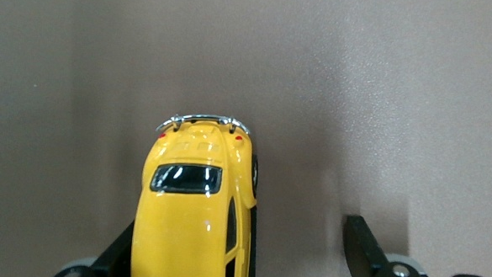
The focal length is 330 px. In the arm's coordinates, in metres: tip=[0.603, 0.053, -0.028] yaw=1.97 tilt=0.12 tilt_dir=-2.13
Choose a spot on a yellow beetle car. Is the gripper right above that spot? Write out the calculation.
Yellow beetle car: pixel (198, 226)
Where the gripper would land: (251, 223)
Error right in the picture ≈ -0.009 m
Error up in the picture ≈ 0.021 m
Picture right, in the arm's axes = (cos(yaw), sin(yaw)) = (cos(1.97), sin(1.97)) = (-0.389, 0.921)
Picture up, in the arm's axes = (-sin(yaw), cos(yaw)) = (-0.921, -0.389)
Move = error right · picture right + error up · picture up = -0.009 · (-0.389, 0.921) + 0.021 · (-0.921, -0.389) = (-0.016, -0.016) m
Target = tip + move = (0.603, 0.053) + (-0.016, -0.016) = (0.587, 0.037) m
Length of the move = √((-0.016)² + (-0.016)²) = 0.023 m
Lined up (within 0.02 m)? 0.023 ≥ 0.02, so no
